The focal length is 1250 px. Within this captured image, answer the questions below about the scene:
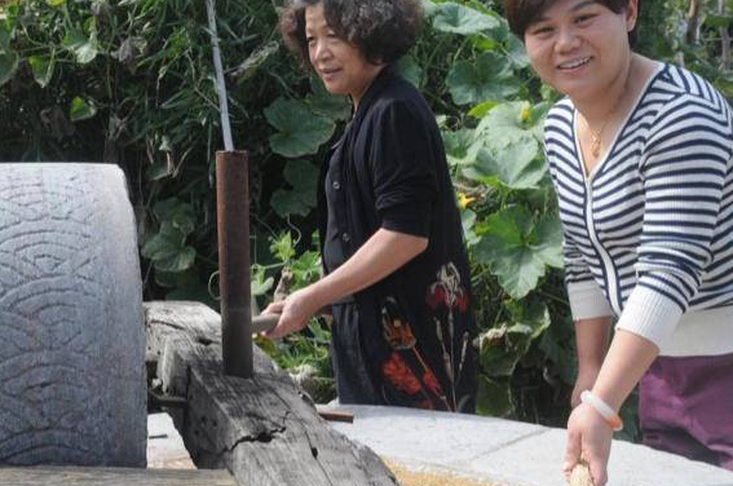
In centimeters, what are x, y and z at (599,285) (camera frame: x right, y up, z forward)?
(45, -8, 250)

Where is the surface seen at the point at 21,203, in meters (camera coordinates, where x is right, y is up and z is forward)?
(-0.51, 0.06, 1.81)

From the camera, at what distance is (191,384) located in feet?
6.91

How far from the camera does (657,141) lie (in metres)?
2.15

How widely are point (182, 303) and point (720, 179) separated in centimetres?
132

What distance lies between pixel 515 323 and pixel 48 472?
3155 millimetres

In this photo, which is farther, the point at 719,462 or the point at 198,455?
the point at 719,462

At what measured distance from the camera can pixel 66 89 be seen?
5.71 meters

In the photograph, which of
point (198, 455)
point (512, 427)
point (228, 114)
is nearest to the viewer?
point (198, 455)

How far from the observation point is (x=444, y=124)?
5597 millimetres

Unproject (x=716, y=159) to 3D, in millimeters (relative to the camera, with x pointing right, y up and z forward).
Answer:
(577, 136, 2130)

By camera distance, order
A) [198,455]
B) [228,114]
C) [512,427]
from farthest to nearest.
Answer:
[228,114] → [512,427] → [198,455]

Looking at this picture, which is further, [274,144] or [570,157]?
[274,144]

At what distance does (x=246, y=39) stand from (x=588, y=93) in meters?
3.30

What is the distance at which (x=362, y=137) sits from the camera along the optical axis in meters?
2.89

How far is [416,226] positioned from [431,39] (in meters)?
3.01

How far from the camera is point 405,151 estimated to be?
2819mm

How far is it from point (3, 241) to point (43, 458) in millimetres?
312

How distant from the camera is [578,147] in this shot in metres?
2.40

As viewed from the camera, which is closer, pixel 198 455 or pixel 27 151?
pixel 198 455

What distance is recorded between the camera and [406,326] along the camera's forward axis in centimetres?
298

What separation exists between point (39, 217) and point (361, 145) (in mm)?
1202

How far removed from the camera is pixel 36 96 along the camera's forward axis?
5.76m
